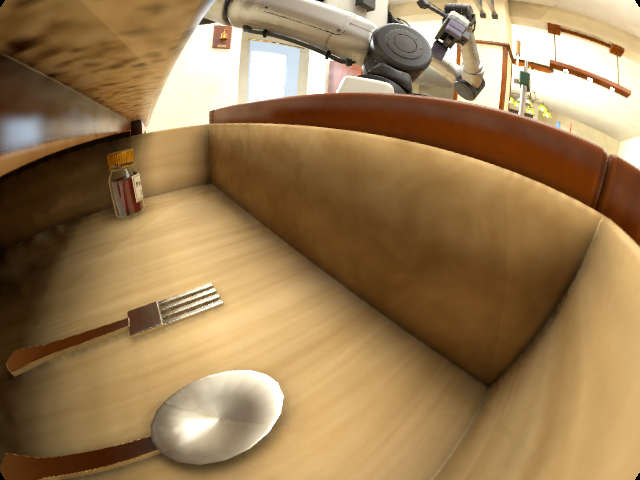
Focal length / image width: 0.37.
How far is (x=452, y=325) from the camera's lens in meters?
0.105

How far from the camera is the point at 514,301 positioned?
0.253 ft

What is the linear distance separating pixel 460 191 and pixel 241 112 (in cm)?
25.0

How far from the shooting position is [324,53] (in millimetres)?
226

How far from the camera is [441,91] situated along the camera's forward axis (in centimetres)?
758.7

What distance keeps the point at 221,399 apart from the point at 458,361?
123 mm

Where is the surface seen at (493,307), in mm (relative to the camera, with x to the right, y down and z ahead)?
(79, 31, 86)

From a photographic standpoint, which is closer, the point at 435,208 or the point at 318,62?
the point at 435,208

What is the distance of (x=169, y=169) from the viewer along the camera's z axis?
317 millimetres

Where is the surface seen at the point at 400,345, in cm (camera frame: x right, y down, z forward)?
(4.6, 6.0, 12.2)

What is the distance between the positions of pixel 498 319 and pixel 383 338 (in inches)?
2.58

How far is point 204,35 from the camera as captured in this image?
4.617 feet

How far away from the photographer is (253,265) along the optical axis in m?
0.181

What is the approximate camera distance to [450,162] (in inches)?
3.44

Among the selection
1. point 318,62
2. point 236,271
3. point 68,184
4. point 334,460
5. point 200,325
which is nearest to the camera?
point 334,460

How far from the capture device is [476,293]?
0.302ft

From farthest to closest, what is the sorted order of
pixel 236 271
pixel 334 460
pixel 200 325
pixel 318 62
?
pixel 318 62
pixel 236 271
pixel 200 325
pixel 334 460

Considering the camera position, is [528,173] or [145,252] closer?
[528,173]

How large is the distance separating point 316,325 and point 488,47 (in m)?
3.245

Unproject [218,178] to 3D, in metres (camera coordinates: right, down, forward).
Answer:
(-0.156, -0.095, 0.336)

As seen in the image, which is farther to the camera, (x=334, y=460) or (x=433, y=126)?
(x=433, y=126)

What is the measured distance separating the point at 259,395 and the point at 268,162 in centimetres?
18.2

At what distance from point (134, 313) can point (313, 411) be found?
123 millimetres
